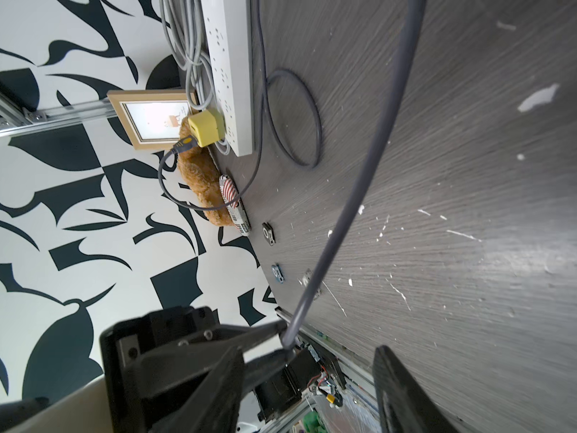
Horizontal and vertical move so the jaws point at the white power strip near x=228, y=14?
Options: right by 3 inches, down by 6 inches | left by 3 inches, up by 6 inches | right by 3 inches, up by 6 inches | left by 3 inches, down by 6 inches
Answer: left by 3 inches, up by 6 inches
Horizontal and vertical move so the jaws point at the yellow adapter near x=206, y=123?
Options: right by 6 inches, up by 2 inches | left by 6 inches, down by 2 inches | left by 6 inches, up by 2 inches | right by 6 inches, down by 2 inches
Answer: left by 6 inches, up by 2 inches
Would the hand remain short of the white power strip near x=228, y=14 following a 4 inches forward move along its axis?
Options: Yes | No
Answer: Yes
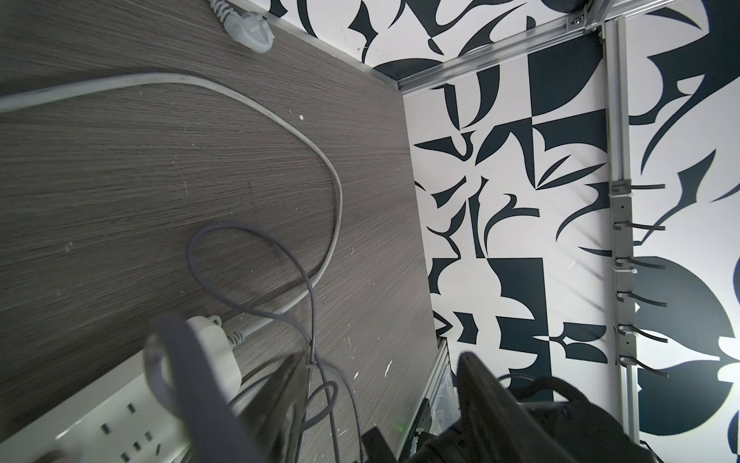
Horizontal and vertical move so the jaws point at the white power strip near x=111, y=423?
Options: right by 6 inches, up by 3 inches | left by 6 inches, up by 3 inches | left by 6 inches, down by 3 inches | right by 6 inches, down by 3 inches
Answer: left by 6 inches, down by 3 inches
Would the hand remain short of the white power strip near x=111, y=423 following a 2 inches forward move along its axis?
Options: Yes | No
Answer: No
